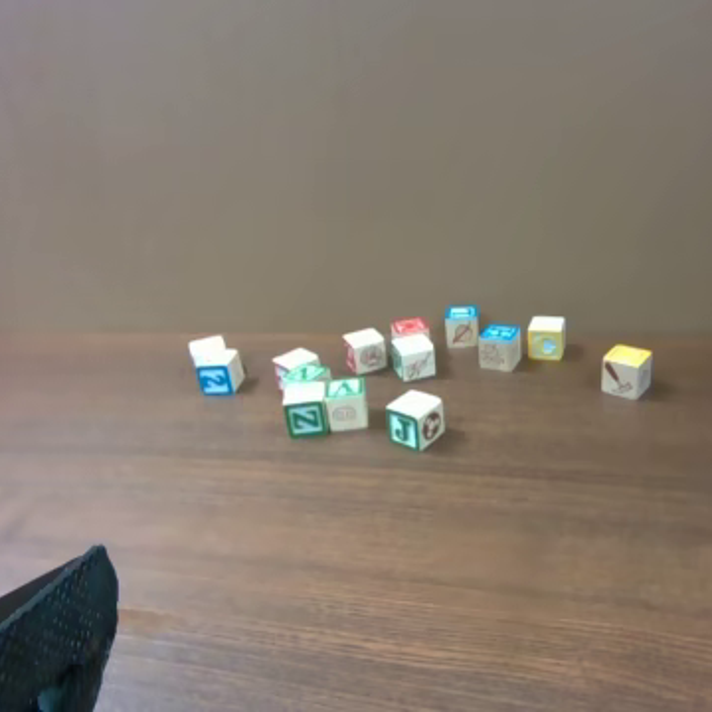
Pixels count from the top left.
How far would the fingers have to move in a straight line to touch the whitish wooden cube at (414, 414)?
[A] 36.1 cm
[B] 3.9 cm
[C] 17.2 cm
[D] 8.2 cm
A
